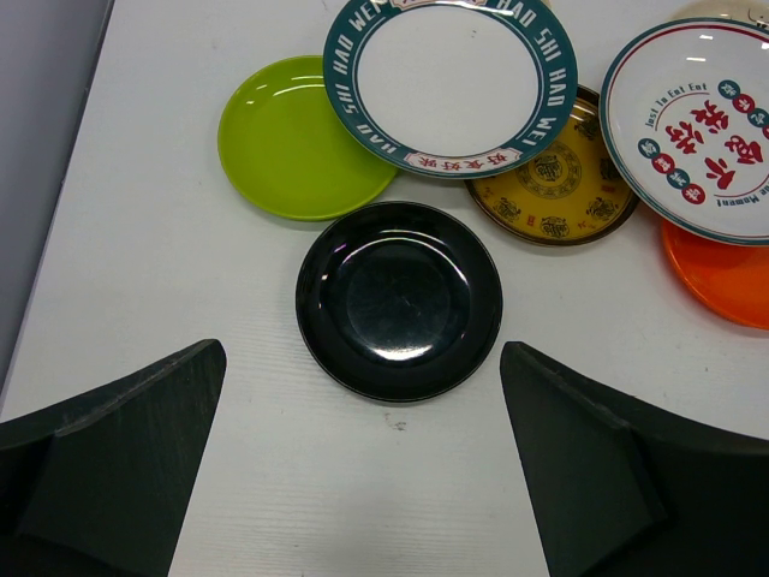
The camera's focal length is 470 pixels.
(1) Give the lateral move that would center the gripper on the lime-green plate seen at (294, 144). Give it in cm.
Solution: left by 6.6 cm
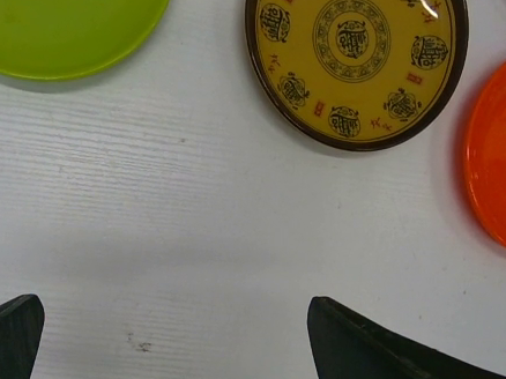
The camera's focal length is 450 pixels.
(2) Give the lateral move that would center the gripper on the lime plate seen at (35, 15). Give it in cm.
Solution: left by 8.4 cm
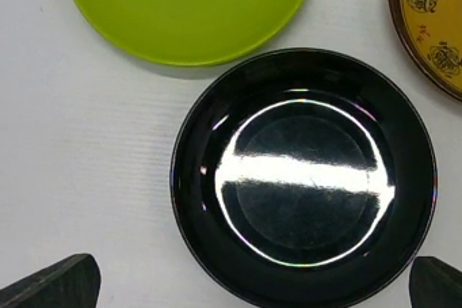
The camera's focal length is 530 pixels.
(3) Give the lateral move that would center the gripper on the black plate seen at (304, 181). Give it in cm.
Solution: right by 2.2 cm
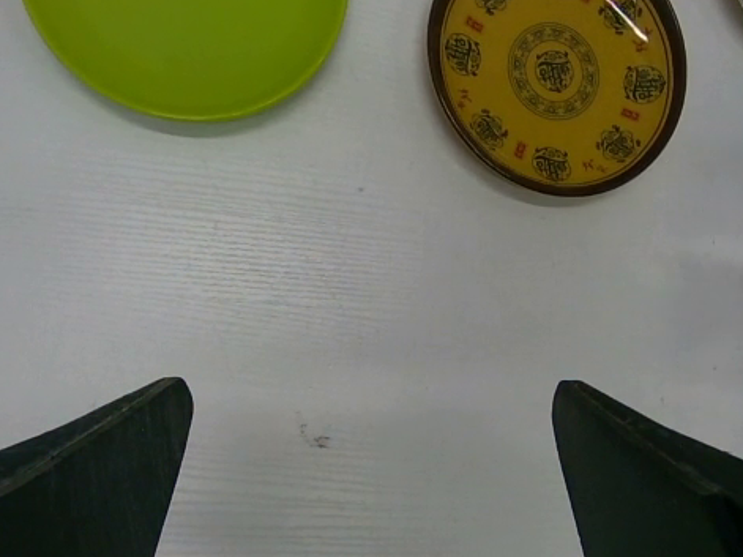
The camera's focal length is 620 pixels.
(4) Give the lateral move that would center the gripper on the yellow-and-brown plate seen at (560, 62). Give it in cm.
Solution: right by 9.7 cm
